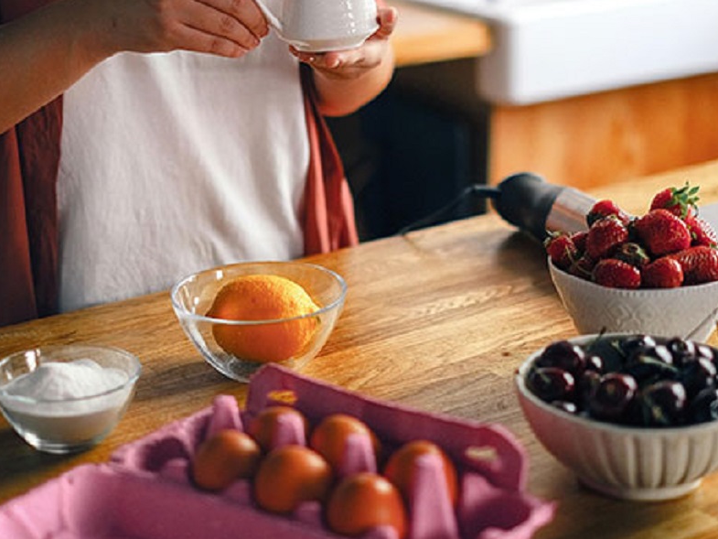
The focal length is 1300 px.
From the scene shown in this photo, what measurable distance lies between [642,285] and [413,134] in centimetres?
175

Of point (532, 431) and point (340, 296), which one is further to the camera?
point (340, 296)

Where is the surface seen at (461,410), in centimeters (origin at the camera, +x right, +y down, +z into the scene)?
(8, 12, 108)

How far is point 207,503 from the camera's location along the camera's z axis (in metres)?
0.85

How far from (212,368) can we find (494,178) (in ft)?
4.98

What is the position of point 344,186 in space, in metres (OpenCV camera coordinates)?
(-0.02, -0.11, 1.65)

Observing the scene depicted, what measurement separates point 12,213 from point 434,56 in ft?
4.02

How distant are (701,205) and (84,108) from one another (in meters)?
0.73

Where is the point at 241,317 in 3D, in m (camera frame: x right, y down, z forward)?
(-0.10, 0.04, 1.12)

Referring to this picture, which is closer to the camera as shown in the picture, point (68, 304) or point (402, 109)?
point (68, 304)

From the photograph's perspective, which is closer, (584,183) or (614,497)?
(614,497)

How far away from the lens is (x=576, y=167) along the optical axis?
2.71 metres

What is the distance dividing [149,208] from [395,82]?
4.79 ft

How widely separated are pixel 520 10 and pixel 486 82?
155mm

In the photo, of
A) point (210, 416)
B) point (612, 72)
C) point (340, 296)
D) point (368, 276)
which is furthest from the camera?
point (612, 72)

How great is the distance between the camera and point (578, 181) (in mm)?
2728

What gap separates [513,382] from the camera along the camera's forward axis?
1.13 meters

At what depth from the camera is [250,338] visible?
111cm

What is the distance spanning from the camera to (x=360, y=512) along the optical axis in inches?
31.4

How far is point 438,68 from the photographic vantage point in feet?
8.80

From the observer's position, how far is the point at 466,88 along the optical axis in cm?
261

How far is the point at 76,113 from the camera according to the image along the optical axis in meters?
1.40

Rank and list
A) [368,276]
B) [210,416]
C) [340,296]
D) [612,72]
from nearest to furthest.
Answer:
[210,416] → [340,296] → [368,276] → [612,72]
